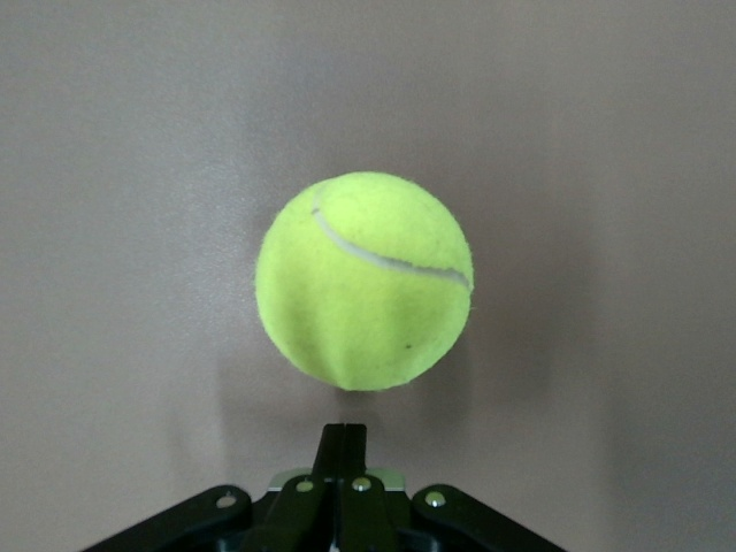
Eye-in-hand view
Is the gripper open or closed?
The gripper is closed, with its fingertips together.
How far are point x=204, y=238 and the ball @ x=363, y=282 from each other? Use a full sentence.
The Euclidean distance from point x=204, y=238 to the ball @ x=363, y=282 measures 6.8 cm.
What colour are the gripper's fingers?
Black
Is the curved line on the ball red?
No, the curved line on the ball is white.
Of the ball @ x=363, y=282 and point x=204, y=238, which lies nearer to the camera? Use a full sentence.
Between the ball @ x=363, y=282 and point x=204, y=238, the one closer to the camera is the ball @ x=363, y=282.
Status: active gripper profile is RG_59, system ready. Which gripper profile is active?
RG_59
